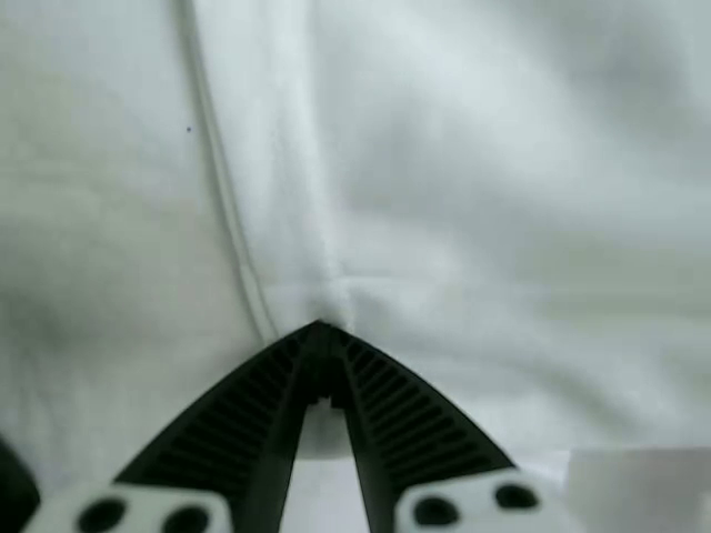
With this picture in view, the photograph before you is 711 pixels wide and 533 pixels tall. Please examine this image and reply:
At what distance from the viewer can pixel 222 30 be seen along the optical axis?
0.10 meters

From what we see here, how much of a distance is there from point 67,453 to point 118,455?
13mm

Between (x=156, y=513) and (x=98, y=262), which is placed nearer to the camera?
(x=156, y=513)

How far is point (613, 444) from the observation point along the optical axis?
0.466 ft

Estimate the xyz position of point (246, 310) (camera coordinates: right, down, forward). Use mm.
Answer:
(-26, 10, 121)

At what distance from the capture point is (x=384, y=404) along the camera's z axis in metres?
0.10

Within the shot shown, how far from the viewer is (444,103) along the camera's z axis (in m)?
0.11

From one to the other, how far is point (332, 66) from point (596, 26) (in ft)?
0.20

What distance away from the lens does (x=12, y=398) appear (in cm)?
12.7

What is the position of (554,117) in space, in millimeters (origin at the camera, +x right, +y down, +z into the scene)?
(46, -35, 117)

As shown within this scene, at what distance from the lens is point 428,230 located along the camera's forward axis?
0.399 ft

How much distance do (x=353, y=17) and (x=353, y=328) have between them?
7.0cm

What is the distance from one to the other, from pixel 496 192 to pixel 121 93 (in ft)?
0.28

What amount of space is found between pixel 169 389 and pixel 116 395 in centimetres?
1.4

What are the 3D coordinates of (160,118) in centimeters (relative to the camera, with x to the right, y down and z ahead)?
(-4.1, -3.2, 10.7)

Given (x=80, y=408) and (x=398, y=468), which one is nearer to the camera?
(x=398, y=468)

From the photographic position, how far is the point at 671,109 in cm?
11.8

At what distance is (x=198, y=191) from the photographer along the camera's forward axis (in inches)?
4.41

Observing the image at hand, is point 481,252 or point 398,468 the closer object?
point 398,468

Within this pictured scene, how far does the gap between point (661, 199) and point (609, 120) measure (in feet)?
0.08

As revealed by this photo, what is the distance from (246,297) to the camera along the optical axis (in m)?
0.12
